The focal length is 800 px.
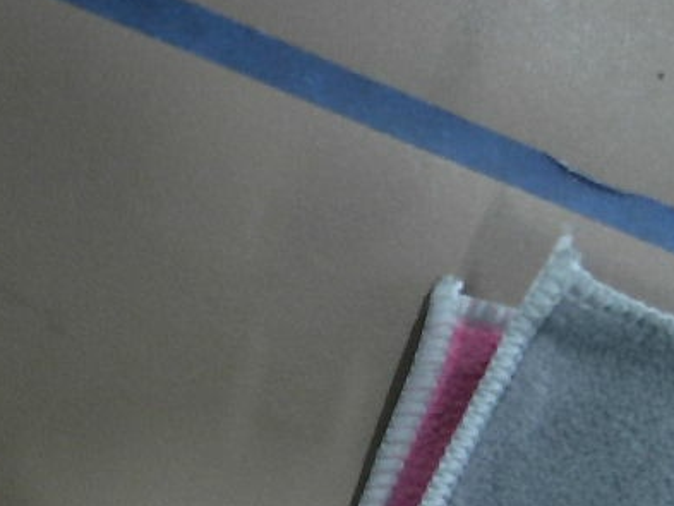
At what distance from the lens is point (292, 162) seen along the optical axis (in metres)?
0.173

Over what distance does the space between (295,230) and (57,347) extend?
5.5cm

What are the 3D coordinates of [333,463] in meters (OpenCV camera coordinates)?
(-0.001, 0.046, 0.172)

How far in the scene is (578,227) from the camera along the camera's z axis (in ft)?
0.613

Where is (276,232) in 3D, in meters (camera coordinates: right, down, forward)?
(-0.013, -0.004, 0.171)

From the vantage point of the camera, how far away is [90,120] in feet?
0.537

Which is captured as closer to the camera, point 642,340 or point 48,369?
point 48,369

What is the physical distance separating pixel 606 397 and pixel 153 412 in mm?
102

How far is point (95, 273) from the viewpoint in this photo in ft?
0.533

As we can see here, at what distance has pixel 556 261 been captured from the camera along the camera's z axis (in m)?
0.184

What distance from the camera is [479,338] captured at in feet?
0.585

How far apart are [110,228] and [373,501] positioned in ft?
0.267

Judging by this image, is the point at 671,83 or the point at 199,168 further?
the point at 671,83

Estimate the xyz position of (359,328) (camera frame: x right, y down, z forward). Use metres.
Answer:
(0.005, 0.017, 0.175)

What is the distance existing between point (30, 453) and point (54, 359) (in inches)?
0.78

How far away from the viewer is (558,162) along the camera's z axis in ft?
0.611

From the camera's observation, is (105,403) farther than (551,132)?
No

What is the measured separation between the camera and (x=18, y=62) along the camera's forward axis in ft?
0.528

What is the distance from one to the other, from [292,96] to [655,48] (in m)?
0.088

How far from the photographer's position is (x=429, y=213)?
179 millimetres
